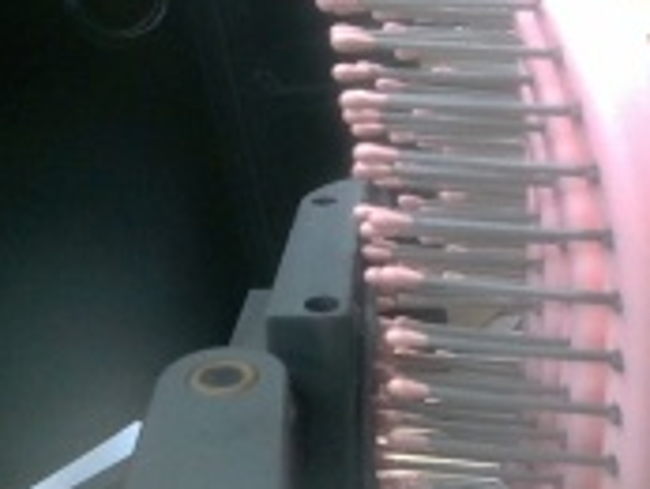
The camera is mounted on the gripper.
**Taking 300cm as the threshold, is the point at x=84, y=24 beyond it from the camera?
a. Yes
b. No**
b

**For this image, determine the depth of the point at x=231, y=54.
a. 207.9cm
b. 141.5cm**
b

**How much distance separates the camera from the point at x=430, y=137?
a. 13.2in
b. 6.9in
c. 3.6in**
c

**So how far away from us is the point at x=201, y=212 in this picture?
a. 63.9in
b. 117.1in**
a

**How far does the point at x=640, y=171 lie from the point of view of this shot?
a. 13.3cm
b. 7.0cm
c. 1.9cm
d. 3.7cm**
b

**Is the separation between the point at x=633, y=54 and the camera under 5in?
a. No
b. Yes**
b

